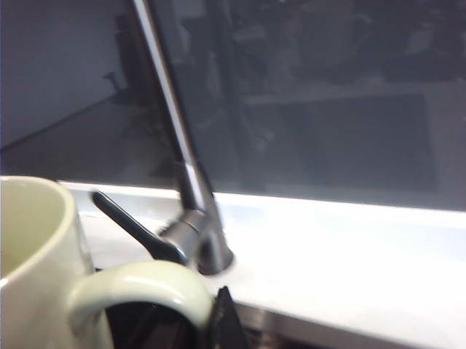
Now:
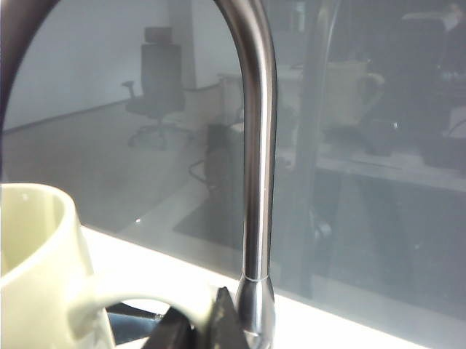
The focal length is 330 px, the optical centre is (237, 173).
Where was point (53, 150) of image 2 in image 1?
[20, 117]
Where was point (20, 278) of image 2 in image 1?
on the gripper
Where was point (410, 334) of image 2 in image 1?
[335, 193]
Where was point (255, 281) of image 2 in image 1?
[183, 164]
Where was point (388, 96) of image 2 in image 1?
out of view
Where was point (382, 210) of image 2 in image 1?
[282, 85]
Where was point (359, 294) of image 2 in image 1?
[287, 170]
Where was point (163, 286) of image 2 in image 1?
moved
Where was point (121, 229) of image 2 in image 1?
[94, 173]
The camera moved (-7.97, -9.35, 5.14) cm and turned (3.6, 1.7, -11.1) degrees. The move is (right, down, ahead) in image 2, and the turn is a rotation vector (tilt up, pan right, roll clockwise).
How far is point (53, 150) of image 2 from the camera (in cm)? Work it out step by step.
Match in image 1: (20, 117)
Lens distortion: small
Corrected for the turn = (20, 117) rotated by (-3.6, -1.7, 11.1) degrees = (22, 95)
Shift in y = 95 − 150 = -55 px
Pixels from centre = 95 − 173 = -78 px
Depth = (focal length × move down − pixels from centre × move ahead) ÷ shift = (330 × (-9.35) − (-78) × 5.14) ÷ (-55) = (-3085.5 − (-400.92)) ÷ (-55) = -2684.58 ÷ (-55) = 48.8 cm
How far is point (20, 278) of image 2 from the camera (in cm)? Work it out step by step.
Match in image 1: it moves with the camera, so can't triangulate
Depth by eye ≈ 7.3 cm
